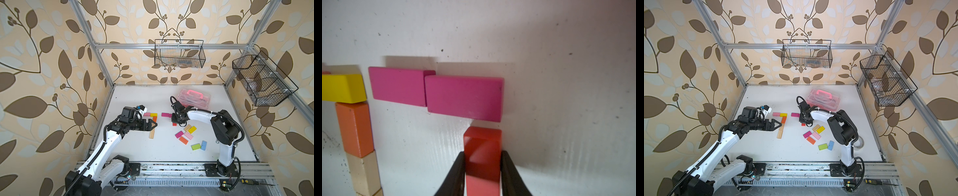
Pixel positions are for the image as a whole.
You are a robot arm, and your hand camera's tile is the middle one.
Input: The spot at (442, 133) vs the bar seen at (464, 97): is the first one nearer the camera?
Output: no
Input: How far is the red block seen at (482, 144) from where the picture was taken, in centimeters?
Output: 8.5 centimeters
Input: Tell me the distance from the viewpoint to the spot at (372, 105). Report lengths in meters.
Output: 0.123 meters
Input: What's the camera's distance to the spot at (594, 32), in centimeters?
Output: 6.8 centimeters
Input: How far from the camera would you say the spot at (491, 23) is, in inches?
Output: 3.1 inches
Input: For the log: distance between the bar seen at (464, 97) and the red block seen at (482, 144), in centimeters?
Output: 3.7 centimeters
